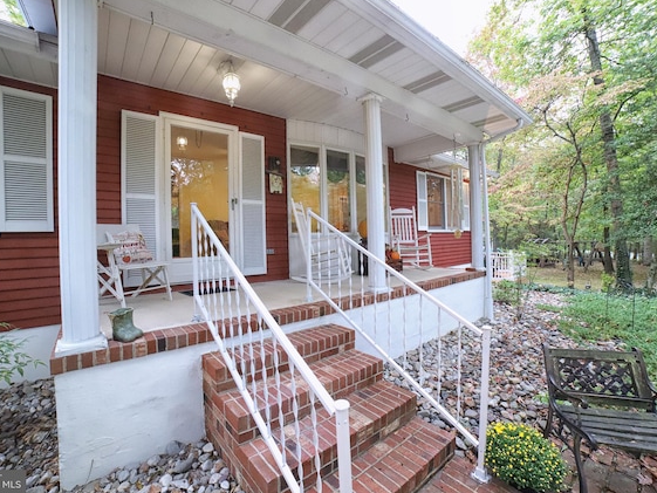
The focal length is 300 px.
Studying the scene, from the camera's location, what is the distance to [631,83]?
671 centimetres

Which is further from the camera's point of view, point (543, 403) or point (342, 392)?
point (543, 403)

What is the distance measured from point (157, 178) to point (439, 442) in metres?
3.71

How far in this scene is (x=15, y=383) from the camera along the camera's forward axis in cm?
262

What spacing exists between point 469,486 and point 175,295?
3.10 metres

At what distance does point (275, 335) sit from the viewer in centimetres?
132

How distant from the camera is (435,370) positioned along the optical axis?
3.16m

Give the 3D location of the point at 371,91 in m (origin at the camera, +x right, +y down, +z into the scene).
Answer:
(0.45, -1.64, 3.21)

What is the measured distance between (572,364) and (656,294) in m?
7.06

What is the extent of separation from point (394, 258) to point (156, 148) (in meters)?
3.54

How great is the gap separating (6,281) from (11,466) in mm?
1761

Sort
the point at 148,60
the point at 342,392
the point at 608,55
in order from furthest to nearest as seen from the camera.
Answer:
the point at 608,55, the point at 148,60, the point at 342,392

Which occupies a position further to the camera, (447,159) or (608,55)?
(608,55)

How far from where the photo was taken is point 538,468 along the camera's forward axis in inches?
63.3

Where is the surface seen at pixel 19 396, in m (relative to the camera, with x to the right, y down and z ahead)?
(-2.65, 1.28, 2.50)

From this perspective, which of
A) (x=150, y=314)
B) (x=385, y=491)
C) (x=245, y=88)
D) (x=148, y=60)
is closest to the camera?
(x=385, y=491)

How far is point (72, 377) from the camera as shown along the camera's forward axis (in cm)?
162

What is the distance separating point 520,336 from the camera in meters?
4.29

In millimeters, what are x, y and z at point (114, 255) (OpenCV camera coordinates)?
(-2058, 90, 2828)

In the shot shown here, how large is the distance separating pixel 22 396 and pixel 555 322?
6605 millimetres

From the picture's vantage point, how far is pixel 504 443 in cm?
173

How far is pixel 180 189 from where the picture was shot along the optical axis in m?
3.72

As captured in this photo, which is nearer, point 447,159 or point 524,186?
point 447,159
